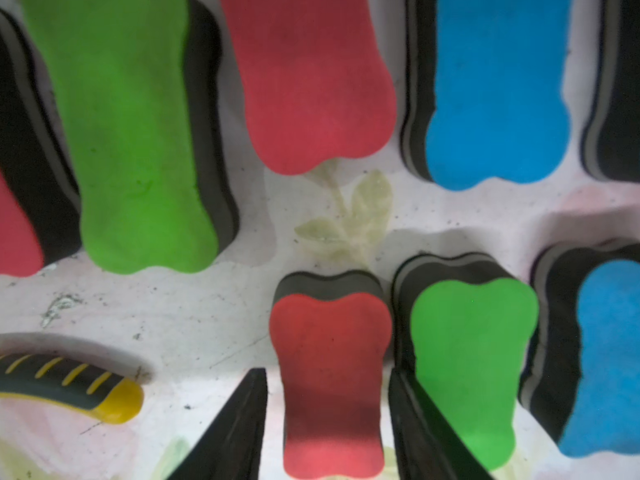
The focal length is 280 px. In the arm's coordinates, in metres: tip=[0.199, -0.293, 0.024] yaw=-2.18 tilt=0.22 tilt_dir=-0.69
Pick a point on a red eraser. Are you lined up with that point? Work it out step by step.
Red eraser: pixel (330, 328)
Spot straight below the gripper: (328, 383)
Error right in the image ≈ 0.000 m
Error up in the image ≈ 0.023 m
Image right, in the arm's axes = (cos(yaw), sin(yaw)) = (cos(-2.18), sin(-2.18)) = (-0.572, -0.820)
Image up, in the arm's axes = (-sin(yaw), cos(yaw)) = (0.820, -0.572)
Move = error right × image right + error up × image up = 0.000 × (-0.572, -0.820) + 0.023 × (0.820, -0.572) = (0.019, -0.013) m
Goal = tip + move = (0.199, -0.293) + (0.019, -0.013) = (0.218, -0.306) m
Length of the move = √(0.019² + (-0.013)²) = 0.023 m
Lined up (within 0.02 m)? 0.023 ≥ 0.02, so no
